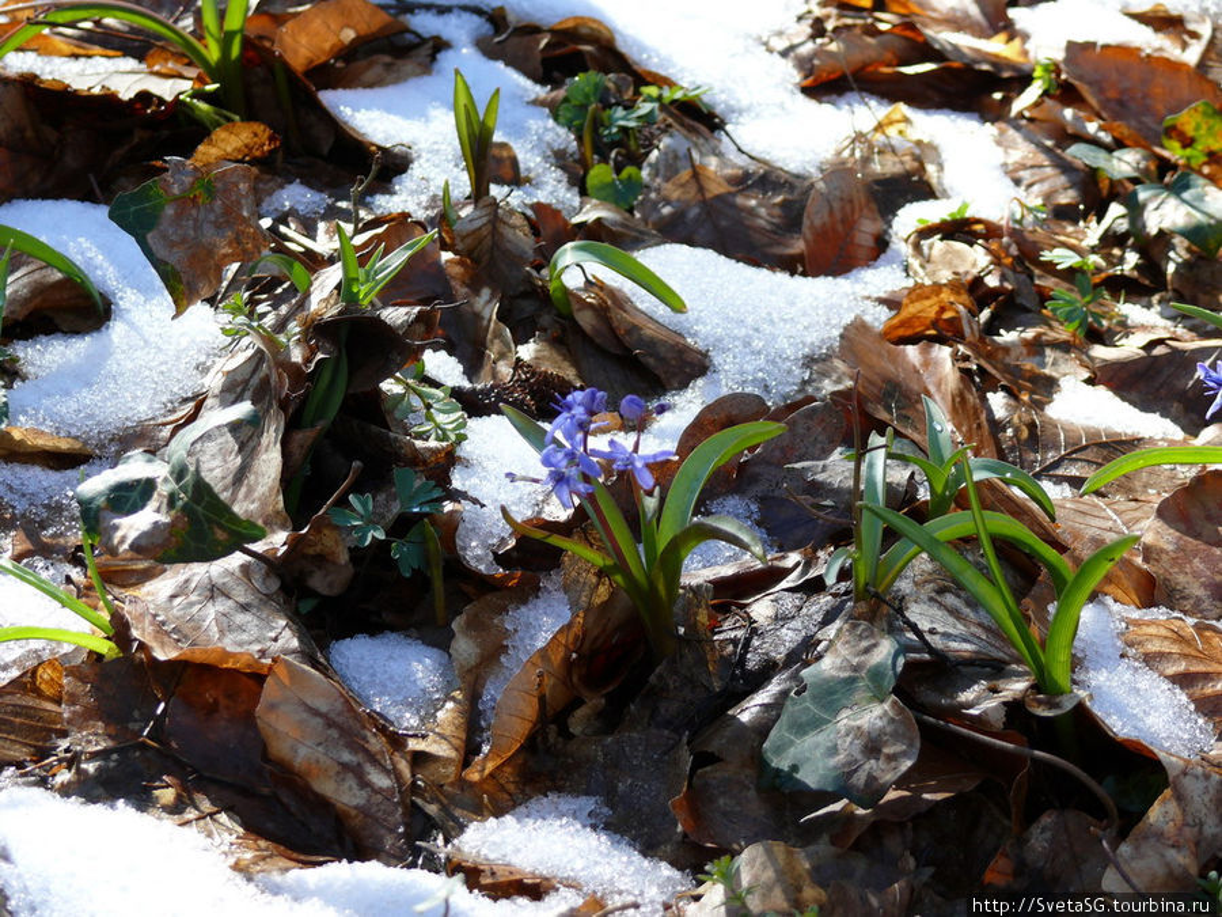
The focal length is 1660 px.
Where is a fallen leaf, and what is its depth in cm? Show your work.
Location: (337, 757)
Opposite edges: (272, 667), (408, 855)
Size in pixels = sqrt((408 - 272)**2 + (855 - 667)**2) = 232 px
Actual size ~ 7.8 cm
Distance = focal length * actual size / size in pixels = 1660 * 7.8 / 232 = 55.8 cm
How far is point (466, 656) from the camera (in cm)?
60.3
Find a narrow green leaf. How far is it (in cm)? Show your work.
Location: (964, 580)
Opposite edges: (864, 504), (1042, 659)
Size in pixels = sqrt((1042 - 864)**2 + (659 - 504)**2) = 236 px
Actual size ~ 7.8 cm
Distance = focal length * actual size / size in pixels = 1660 * 7.8 / 236 = 54.9 cm
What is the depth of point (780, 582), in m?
0.635
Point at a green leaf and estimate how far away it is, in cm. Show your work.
Location: (845, 723)
Opposite edges: (816, 789), (883, 633)
Size in pixels = sqrt((883 - 816)**2 + (789 - 633)**2) = 170 px
Actual size ~ 5.5 cm
Distance = focal length * actual size / size in pixels = 1660 * 5.5 / 170 = 53.7 cm
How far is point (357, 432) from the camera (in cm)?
66.1
